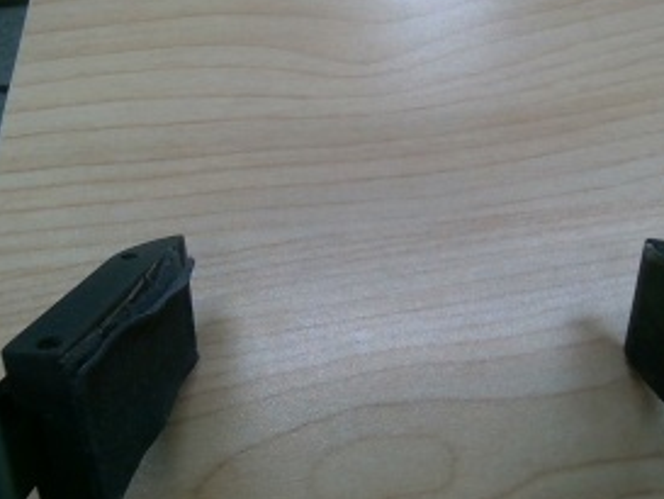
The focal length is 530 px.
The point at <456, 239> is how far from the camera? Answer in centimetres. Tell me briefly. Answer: About 11.9 centimeters.
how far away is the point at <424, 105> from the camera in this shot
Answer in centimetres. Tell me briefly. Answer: Roughly 13.8 centimeters from the viewpoint.
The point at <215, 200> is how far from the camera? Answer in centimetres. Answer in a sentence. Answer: The depth is 12.8 centimeters.
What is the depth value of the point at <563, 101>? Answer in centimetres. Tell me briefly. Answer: 13.7 centimeters from the camera.
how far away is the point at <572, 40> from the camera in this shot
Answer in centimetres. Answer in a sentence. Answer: It's 14.7 centimeters away.
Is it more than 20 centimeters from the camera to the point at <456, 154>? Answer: no
